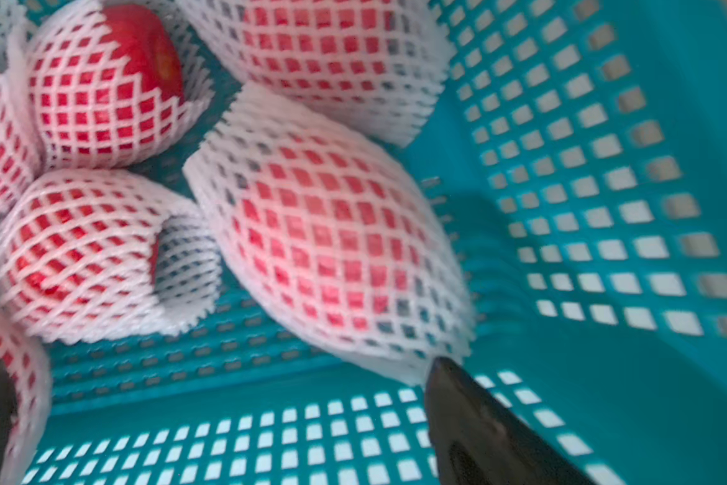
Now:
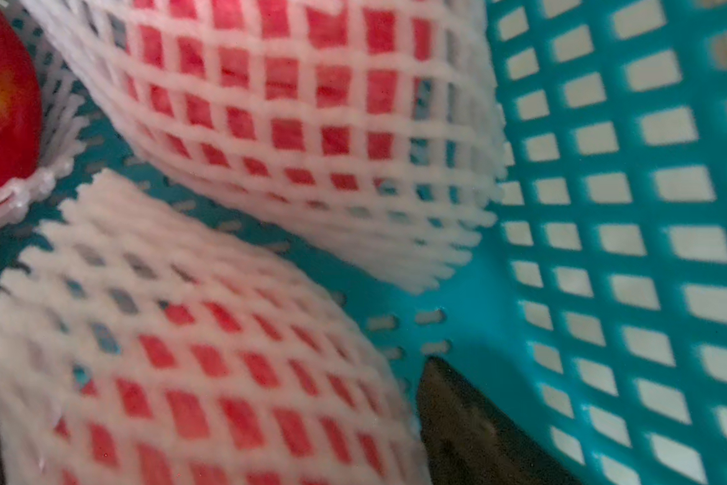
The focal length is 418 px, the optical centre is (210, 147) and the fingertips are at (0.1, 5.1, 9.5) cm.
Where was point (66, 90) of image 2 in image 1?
[198, 68]
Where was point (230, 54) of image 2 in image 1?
[299, 14]
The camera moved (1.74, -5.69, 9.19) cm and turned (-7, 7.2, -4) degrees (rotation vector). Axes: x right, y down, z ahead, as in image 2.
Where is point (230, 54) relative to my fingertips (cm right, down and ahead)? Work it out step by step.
In image 1: (299, 14)
Lens distortion: small, but non-square pixels can throw off triangulation
Depth by eye ≈ 8.0 cm
Right of the camera ≈ 0.4 cm
Down from the camera ≈ -1.6 cm
Offset = (right, down, depth) - fingertips = (0.4, -1.6, 8.0) - (0.1, 5.1, 9.5) = (0.3, -6.7, -1.5) cm
Would closing now pinch that exact spot? no
